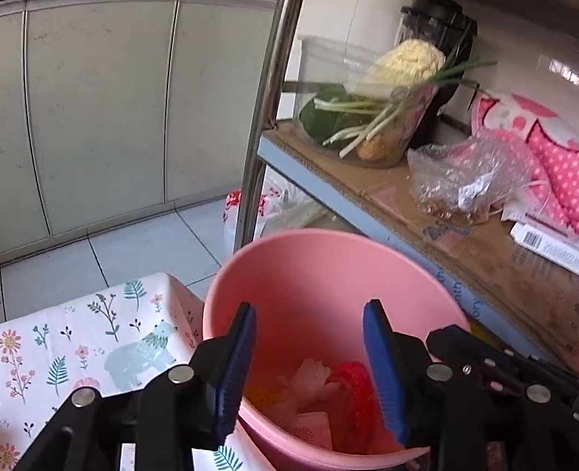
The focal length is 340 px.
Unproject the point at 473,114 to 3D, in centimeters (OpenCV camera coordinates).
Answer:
(33.9, -22.5, 53.1)

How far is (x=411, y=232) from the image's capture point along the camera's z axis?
1.229ft

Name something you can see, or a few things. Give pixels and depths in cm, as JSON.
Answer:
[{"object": "floral tablecloth", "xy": [40, 347], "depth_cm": 19.9}, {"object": "pink basin", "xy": [315, 270], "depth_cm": 34.5}]

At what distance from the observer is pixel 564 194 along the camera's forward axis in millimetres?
420

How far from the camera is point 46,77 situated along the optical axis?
0.58m

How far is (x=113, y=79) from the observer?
703mm

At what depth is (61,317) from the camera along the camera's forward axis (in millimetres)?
219

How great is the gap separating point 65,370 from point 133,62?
774 mm

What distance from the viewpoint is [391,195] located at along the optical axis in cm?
42.1

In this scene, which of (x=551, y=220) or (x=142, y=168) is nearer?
(x=551, y=220)

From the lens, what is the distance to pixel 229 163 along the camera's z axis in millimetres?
1139

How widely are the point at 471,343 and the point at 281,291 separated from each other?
7.90 inches

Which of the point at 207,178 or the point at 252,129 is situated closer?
the point at 252,129

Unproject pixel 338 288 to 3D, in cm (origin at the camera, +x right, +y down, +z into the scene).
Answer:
(5.3, 5.8, 36.0)

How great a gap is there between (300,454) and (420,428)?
0.13 m

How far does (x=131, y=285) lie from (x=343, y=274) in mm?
209

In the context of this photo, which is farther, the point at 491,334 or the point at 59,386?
the point at 491,334

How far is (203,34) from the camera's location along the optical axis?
30.76 inches
